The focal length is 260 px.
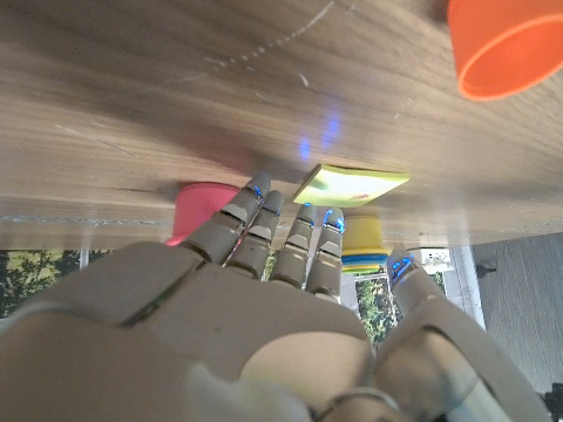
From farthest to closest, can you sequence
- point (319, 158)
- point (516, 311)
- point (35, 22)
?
1. point (516, 311)
2. point (319, 158)
3. point (35, 22)

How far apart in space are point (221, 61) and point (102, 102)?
59 mm

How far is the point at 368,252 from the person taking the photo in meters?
0.303

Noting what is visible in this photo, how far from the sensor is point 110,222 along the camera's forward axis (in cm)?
33.0

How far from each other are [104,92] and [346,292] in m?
0.673

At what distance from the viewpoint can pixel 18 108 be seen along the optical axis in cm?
13.2

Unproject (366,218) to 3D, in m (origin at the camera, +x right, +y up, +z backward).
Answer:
(0.110, -0.009, -0.322)

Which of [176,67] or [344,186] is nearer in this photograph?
[176,67]

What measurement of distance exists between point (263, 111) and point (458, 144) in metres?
0.122

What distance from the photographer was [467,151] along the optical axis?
16.1 cm

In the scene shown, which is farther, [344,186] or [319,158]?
[344,186]

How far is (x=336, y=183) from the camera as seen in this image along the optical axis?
0.200 meters

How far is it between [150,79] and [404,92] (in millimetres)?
103

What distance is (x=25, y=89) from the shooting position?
0.120m

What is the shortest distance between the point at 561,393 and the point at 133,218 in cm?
42.5

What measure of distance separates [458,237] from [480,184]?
0.378 metres

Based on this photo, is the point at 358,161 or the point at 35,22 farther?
the point at 358,161

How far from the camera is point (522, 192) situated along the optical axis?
245 millimetres

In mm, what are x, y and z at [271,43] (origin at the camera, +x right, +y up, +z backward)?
(-2, 52, -92)

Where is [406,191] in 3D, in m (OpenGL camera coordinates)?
(0.121, 0.017, -0.238)

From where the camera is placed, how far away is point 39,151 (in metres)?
0.169

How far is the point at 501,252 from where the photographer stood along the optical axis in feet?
5.811

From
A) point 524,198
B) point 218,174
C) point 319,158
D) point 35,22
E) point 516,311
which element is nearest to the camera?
point 35,22
